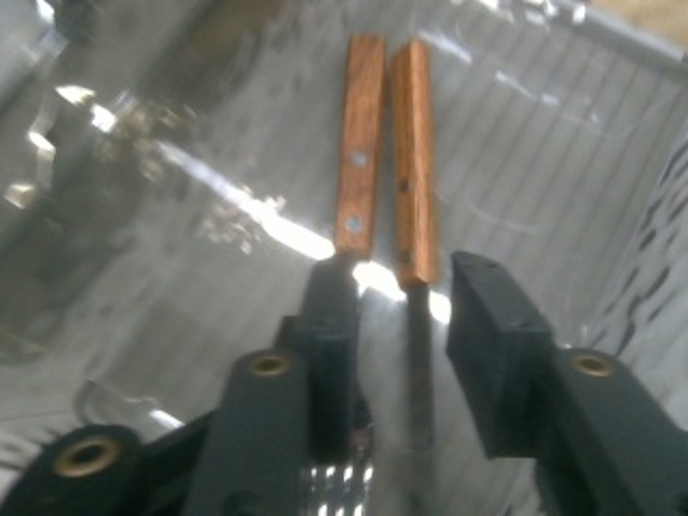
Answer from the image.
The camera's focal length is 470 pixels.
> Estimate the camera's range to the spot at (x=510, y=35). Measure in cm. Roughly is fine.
21
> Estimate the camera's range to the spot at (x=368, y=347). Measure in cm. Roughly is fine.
17
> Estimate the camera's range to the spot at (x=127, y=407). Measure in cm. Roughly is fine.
17
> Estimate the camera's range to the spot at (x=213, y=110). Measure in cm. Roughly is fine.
20
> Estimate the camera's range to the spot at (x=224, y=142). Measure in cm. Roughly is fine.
20
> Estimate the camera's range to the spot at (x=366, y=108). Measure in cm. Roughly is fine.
18
